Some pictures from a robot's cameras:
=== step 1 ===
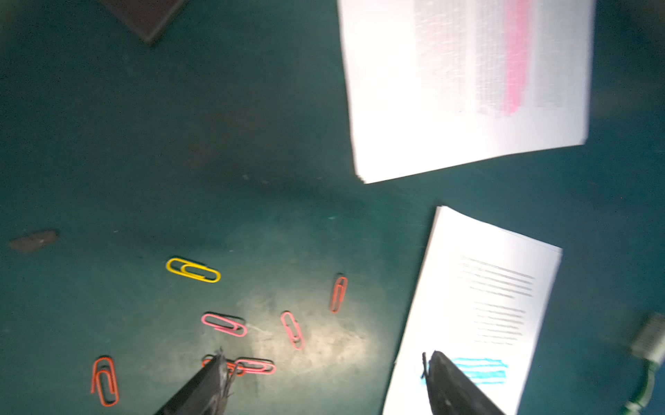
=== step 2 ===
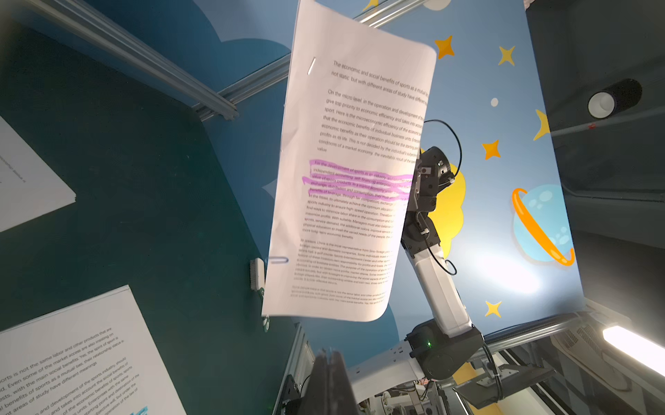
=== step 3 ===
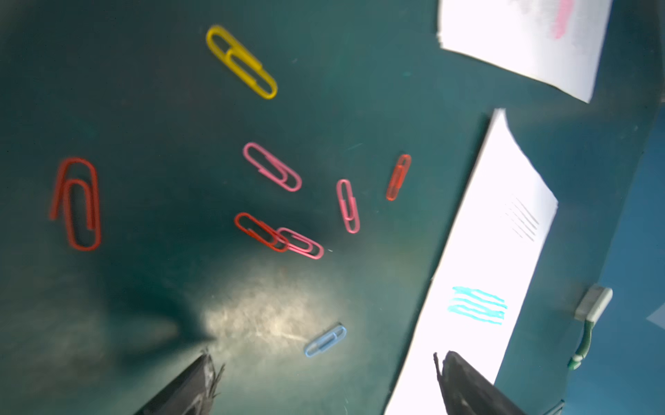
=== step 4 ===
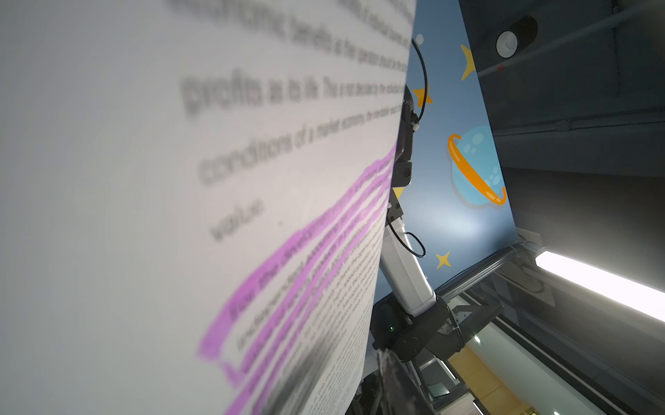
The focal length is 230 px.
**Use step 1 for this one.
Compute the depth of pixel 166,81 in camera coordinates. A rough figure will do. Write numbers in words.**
Twelve centimetres.

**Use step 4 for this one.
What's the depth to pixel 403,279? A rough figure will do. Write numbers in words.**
Thirty-six centimetres.

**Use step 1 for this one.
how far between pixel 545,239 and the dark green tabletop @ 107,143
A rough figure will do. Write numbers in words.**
Forty centimetres.

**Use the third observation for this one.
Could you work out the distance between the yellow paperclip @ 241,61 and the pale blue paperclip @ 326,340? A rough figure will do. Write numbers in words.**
Fourteen centimetres.

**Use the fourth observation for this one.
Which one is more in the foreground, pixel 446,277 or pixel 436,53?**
Pixel 436,53.

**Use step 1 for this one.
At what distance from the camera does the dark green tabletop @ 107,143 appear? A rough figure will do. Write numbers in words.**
Twelve centimetres.

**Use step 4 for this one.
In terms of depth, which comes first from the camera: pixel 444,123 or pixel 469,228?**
Pixel 444,123.

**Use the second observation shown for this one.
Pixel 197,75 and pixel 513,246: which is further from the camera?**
Pixel 513,246.

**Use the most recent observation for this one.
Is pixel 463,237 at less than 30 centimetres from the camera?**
No.

